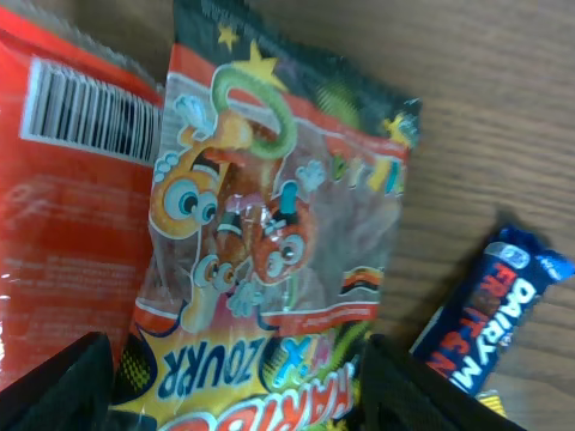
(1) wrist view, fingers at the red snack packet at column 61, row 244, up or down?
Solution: up
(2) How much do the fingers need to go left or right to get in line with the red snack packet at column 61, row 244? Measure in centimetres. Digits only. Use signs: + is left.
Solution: 4.1
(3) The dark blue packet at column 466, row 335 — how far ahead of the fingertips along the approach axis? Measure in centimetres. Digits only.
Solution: 5.1
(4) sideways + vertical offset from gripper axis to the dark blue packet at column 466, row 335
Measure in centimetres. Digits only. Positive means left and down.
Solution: (-9.6, 4.2)
